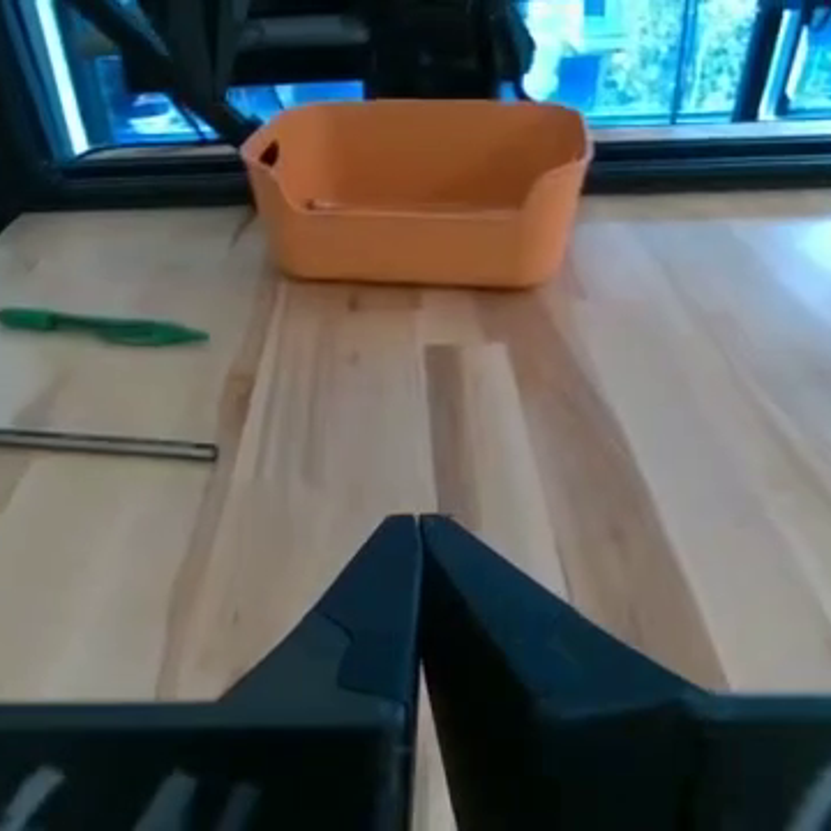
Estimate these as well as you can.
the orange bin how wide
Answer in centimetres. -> approximately 18.5 cm
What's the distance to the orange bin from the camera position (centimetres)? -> approximately 55.0 cm
